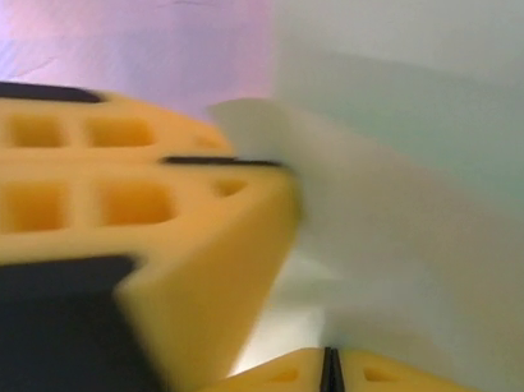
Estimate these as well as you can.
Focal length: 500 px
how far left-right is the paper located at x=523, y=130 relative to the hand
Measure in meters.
right by 0.022 m

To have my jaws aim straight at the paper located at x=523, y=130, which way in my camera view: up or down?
up

